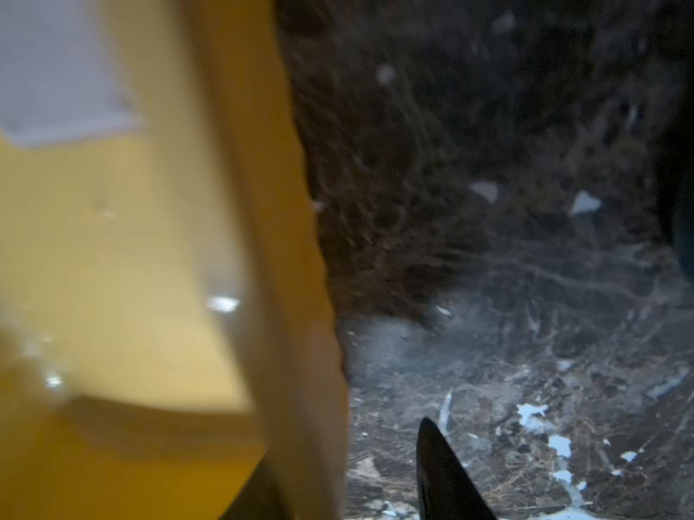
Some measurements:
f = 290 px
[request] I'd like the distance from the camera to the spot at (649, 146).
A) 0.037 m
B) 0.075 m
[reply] B
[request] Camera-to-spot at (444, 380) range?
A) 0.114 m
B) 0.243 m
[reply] A
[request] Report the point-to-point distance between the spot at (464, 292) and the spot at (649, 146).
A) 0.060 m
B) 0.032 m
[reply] A
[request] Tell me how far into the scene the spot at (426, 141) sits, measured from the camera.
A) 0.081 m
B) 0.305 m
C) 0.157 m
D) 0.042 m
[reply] A
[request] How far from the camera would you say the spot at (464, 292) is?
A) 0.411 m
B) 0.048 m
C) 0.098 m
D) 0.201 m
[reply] C
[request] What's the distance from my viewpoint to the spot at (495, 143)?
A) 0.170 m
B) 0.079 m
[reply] B
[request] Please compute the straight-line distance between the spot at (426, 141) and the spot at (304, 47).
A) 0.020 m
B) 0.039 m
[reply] B
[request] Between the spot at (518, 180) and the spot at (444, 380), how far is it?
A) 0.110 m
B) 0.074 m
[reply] B
